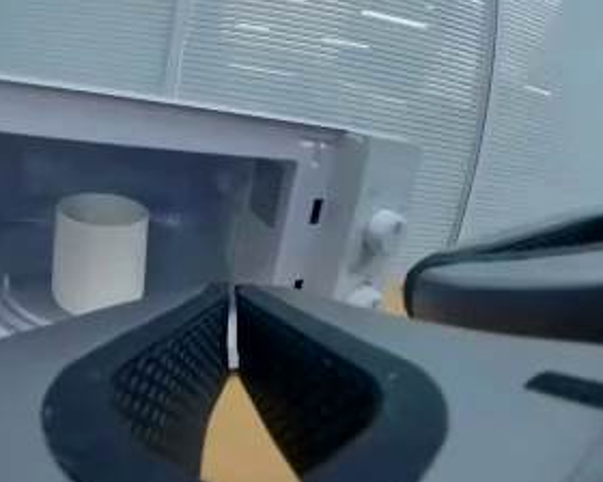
Prompt: Depth to pixel (278, 57), please.
Response: 0.895 m.

Prompt: I'm checking: the cup at (102, 250) further than 0.2 m from the camera? Yes or no?
Response: Yes.

Prompt: Looking at this photo, is pixel (535, 160) or pixel (268, 278) farther from where the picture was taken?
Response: Pixel (535, 160).

Prompt: Is the distance from the camera to pixel (492, 67) smaller than the distance from the camera to pixel (33, 65)? Yes or no?
Response: No.

Prompt: Depth of pixel (459, 119) from the viewer?
Response: 1.086 m.

Prompt: Let me know the depth of pixel (352, 203).
Response: 0.285 m.

Prompt: how far apart the cup at (102, 250) and pixel (278, 57)
Response: 0.878 m.

